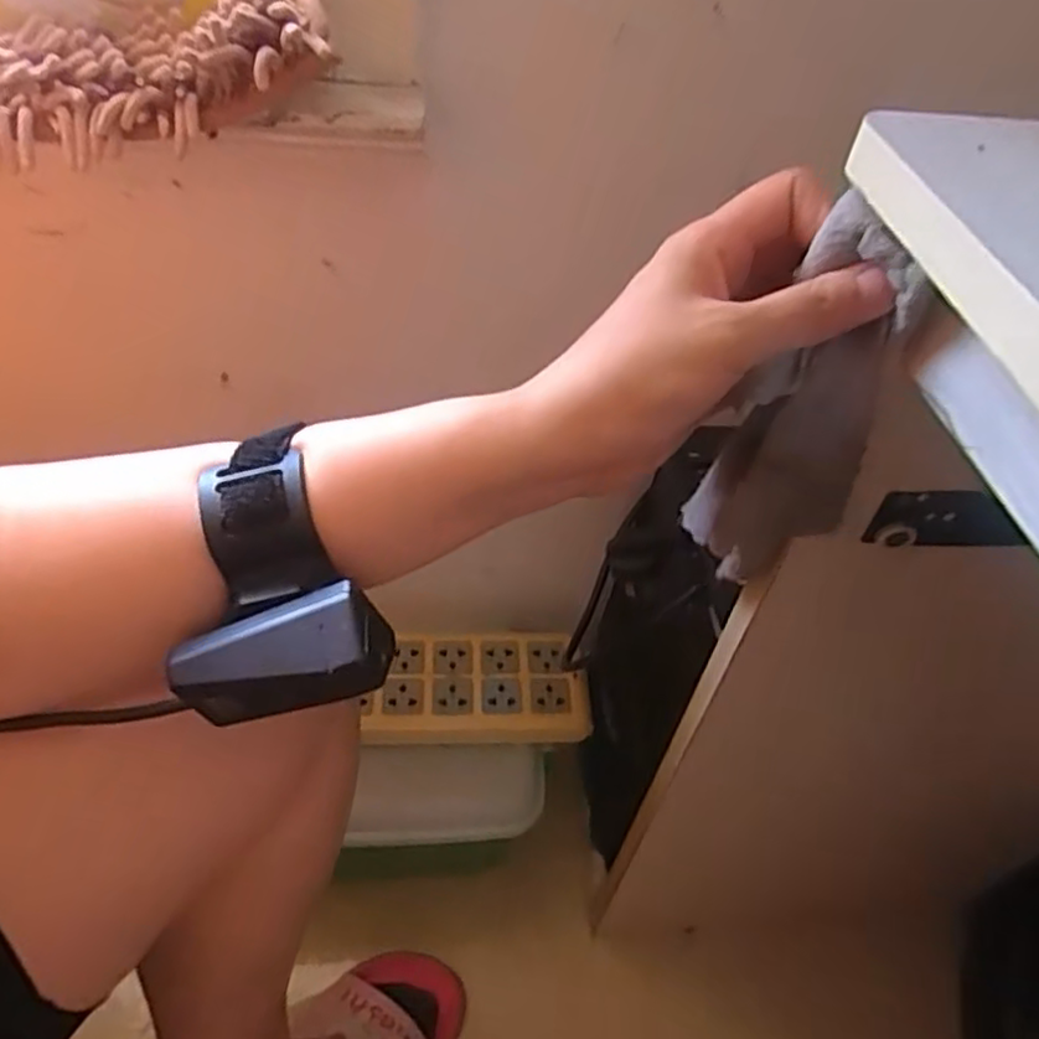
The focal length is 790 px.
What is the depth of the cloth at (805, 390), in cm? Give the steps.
Edge pixels: (887, 228), (719, 578)
Real size ≈ 14.4 cm
Size in the image = √((887 − 719)² + (578 − 228)²) = 388 px
Depth = focal length × real size / size in the image = 790 × 14.4 / 388 = 29.3 cm
